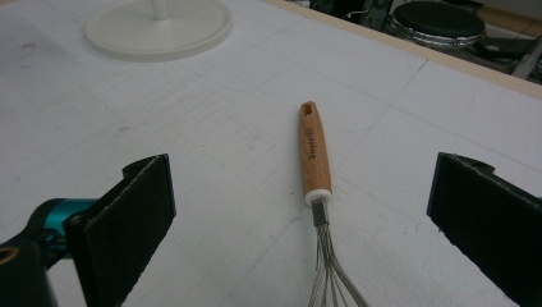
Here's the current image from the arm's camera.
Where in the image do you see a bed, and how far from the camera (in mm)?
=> Bed not found
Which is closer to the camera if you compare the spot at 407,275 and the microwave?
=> Not in view
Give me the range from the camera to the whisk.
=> 226 millimetres
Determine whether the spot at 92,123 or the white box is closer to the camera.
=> Not visible
